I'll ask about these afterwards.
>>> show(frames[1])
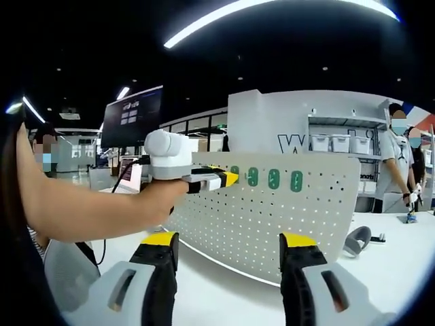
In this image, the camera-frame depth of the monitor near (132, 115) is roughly 71.5 cm.
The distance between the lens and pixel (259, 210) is 32.8 cm.
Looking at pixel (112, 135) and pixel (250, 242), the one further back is pixel (112, 135).
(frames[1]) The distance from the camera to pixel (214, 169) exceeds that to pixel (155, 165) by 12.8 cm.
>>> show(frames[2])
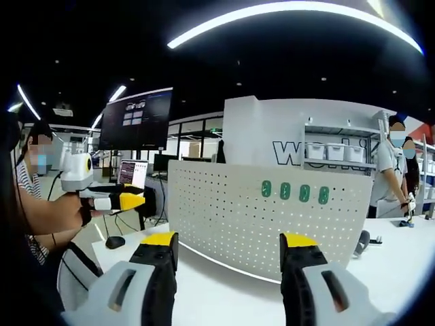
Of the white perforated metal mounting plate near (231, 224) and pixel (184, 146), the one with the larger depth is pixel (184, 146).
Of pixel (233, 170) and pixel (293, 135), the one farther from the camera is pixel (293, 135).
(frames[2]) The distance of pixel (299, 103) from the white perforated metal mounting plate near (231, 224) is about 291.0 cm.
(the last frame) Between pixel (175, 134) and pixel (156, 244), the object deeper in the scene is pixel (175, 134).
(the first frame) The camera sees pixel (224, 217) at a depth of 39.1 cm.
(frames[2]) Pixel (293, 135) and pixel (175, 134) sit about 396.3 cm from each other.
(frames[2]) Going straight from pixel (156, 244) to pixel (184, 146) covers 482.3 cm.
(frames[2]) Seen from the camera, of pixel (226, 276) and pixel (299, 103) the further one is pixel (299, 103).
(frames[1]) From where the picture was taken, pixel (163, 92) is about 69.9 cm away.
